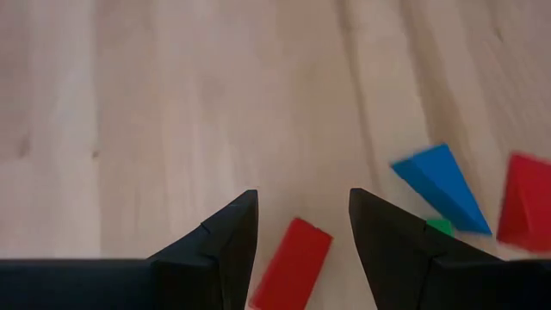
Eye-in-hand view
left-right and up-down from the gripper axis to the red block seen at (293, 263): Left: 0.1 centimetres / down: 5.6 centimetres
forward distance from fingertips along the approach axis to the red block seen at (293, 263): 3.2 centimetres
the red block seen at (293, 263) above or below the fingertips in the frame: Below
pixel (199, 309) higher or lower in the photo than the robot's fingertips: Lower
